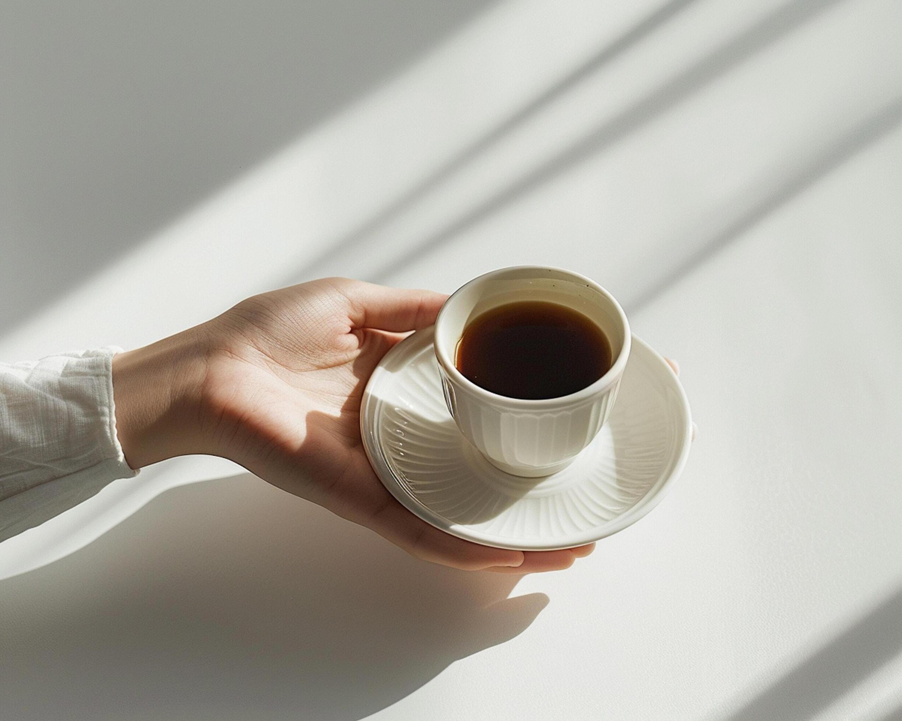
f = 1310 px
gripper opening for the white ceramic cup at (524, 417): 8.5 centimeters
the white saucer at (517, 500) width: 13.5 centimeters
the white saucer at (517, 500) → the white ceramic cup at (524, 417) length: 5.0 centimeters
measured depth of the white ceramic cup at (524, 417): 51.0 centimeters
